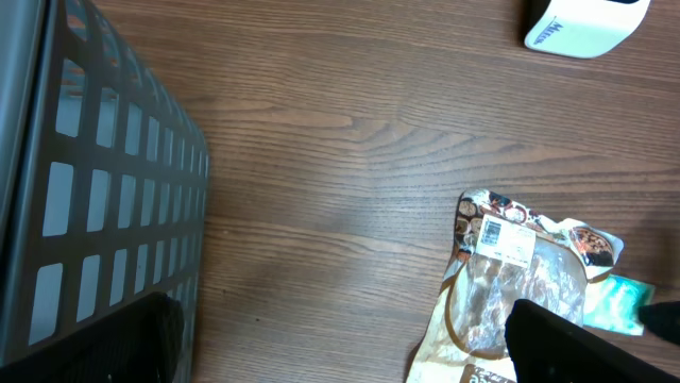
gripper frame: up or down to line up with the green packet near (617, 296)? Shift down.
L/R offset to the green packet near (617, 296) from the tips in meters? Approximately 0.274 metres to the right.
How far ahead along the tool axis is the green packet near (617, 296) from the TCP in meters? About 0.189 metres, forward only.
